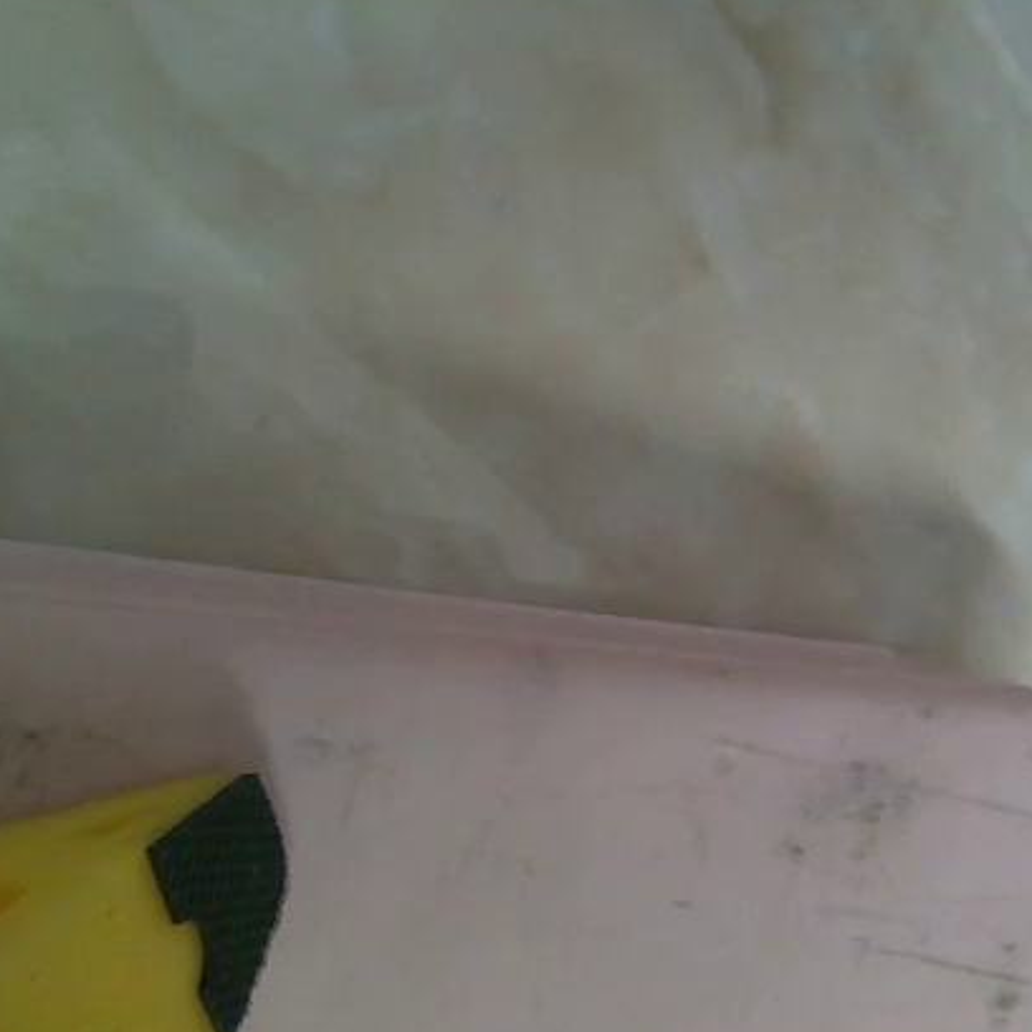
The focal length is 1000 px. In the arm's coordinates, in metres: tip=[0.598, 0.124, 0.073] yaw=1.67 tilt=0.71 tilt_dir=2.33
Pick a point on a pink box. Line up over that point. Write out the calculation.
Pink box: at (631, 838)
Going straight down, the gripper lands at: (564, 762)
Error right in the picture: about 0.009 m
Error up in the picture: about -0.011 m
Picture right, in the arm's axes = (cos(yaw), sin(yaw)) = (cos(1.67), sin(1.67)) = (-0.099, 0.995)
Picture up, in the arm's axes = (-sin(yaw), cos(yaw)) = (-0.995, -0.099)
Move = error right * picture right + error up * picture up = 0.009 * (-0.099, 0.995) + (-0.011) * (-0.995, -0.099) = (0.010, 0.010) m
Goal = tip + move = (0.598, 0.124) + (0.010, 0.010) = (0.608, 0.134) m
Length of the move = sqrt(0.010^2 + 0.010^2) = 0.014 m
Already lined up (within 0.02 m)? 0.014 < 0.02, so yes
